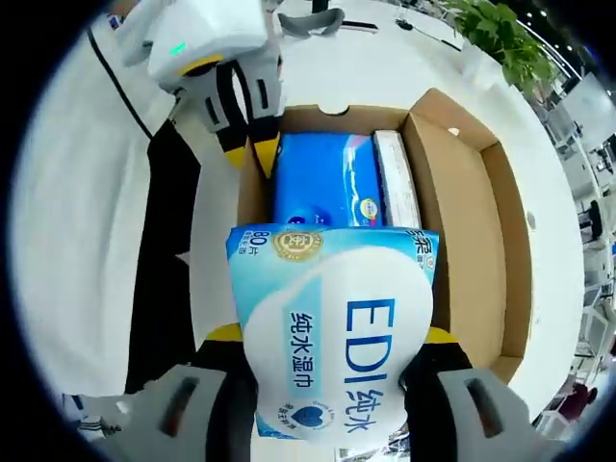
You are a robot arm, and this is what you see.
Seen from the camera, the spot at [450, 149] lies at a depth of seven inches.
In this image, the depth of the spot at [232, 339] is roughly three inches.
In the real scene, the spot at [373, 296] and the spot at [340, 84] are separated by fourteen inches, point to point.
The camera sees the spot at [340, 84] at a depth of eleven inches.
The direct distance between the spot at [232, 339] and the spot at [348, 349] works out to two inches.
